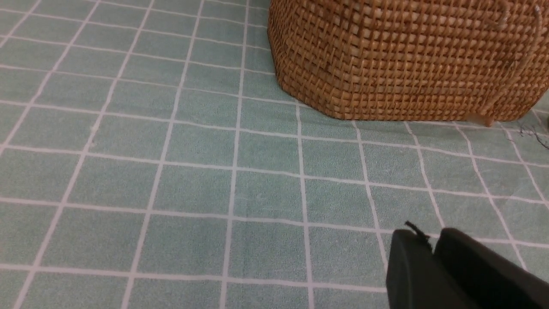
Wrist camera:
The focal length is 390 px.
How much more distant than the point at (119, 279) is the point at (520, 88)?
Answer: 13.6 cm.
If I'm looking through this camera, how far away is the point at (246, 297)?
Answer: Close to 20.0 cm.
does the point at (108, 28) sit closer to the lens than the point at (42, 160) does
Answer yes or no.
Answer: no
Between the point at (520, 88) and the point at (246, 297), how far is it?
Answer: About 28.8 cm apart.
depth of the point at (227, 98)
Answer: The depth is 30.9 cm.
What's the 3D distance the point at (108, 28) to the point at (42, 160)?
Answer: Approximately 16.1 cm.
